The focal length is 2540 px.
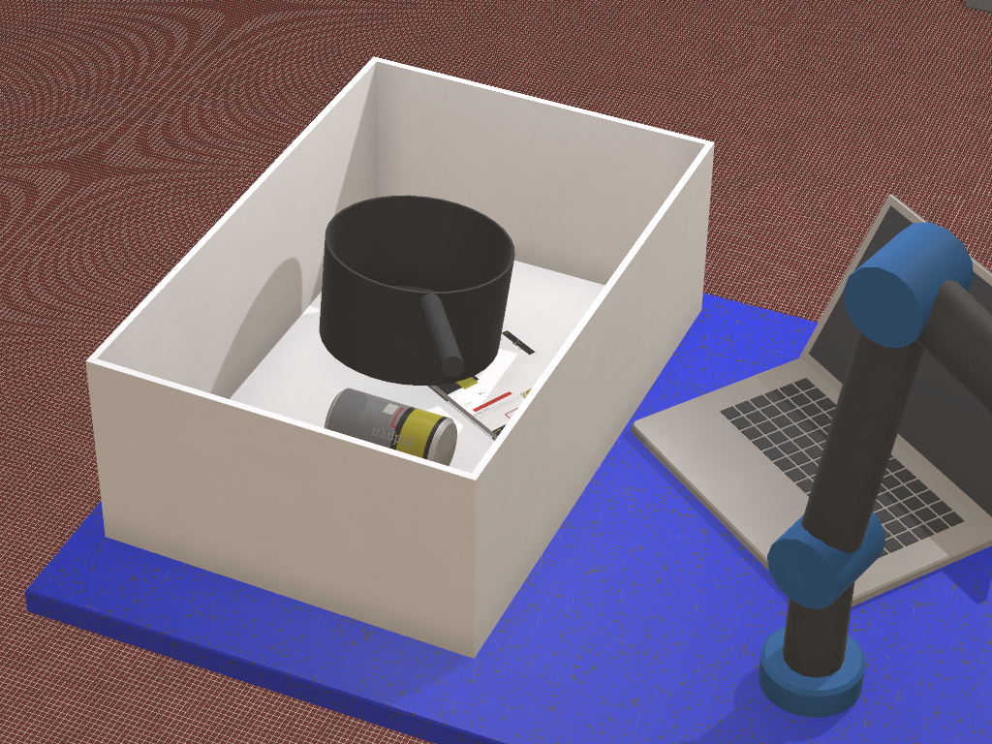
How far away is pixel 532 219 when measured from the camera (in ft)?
9.279

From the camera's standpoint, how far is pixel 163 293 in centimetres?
246.4

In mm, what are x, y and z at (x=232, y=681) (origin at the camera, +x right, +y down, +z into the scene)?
(-342, 403, 3312)

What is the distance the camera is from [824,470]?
217.2 centimetres

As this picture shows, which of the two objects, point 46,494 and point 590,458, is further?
point 46,494

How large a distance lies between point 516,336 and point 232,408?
518 mm

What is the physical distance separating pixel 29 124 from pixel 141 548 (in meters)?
1.999

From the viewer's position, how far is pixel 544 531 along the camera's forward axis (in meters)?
2.482

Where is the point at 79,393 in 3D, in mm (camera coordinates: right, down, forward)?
(-617, 32, 3775)

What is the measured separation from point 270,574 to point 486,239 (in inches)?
19.48

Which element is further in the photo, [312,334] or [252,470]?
[312,334]

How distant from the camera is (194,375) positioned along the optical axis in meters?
2.578

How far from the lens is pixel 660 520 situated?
8.316ft

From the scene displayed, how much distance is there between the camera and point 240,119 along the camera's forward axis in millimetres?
4367

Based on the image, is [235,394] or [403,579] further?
[235,394]

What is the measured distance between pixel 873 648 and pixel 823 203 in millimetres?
1879

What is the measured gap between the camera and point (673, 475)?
258.6cm
